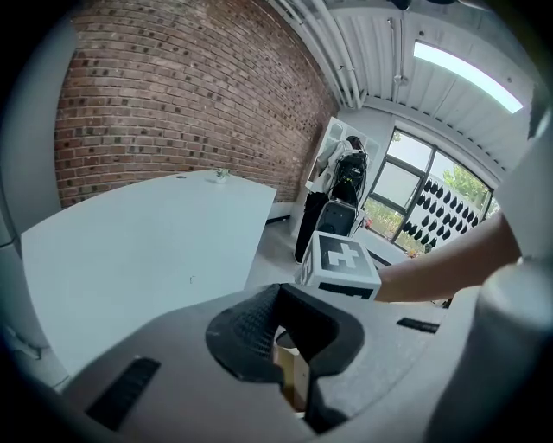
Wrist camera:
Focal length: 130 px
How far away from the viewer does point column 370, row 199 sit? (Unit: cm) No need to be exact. Roughly 255 centimeters.
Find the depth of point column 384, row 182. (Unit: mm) It's roughly 2346 millimeters from the lens.
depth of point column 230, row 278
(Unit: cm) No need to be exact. The camera is 23 centimeters from point column 230, row 278.
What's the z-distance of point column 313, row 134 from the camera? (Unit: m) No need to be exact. About 1.99 meters from the camera.
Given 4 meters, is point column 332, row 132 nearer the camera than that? Yes.
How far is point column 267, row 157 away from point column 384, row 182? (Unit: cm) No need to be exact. approx 257 centimeters
